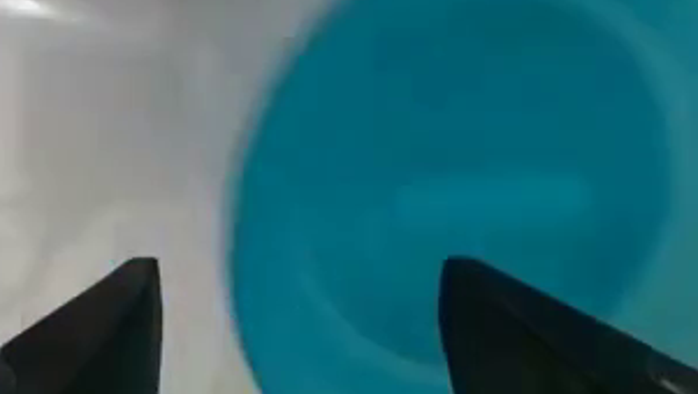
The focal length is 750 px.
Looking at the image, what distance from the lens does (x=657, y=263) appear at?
7.31 inches

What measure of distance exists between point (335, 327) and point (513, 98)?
64 millimetres

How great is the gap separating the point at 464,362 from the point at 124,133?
0.10 meters

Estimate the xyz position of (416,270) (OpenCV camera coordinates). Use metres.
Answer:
(0.014, 0.016, 0.174)

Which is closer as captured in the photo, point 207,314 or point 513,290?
point 513,290

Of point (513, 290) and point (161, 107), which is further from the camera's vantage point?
point (161, 107)

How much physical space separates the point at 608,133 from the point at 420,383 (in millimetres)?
71

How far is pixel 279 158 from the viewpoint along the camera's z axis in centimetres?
16.4

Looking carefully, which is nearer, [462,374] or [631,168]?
[462,374]

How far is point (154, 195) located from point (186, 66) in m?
0.03

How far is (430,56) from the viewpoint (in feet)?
0.53

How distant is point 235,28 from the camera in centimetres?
16.4

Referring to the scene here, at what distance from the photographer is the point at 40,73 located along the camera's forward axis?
6.20 inches

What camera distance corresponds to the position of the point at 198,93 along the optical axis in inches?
6.53

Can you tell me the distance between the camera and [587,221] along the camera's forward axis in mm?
178

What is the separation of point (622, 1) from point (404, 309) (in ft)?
0.27

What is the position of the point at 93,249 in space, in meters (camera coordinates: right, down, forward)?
(-0.060, 0.012, 0.171)

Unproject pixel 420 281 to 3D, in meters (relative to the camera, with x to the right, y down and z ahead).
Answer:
(0.015, 0.019, 0.175)

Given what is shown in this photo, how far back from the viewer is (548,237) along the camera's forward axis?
0.18 metres

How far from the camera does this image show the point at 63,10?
6.09 inches

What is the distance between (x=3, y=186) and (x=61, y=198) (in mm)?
13
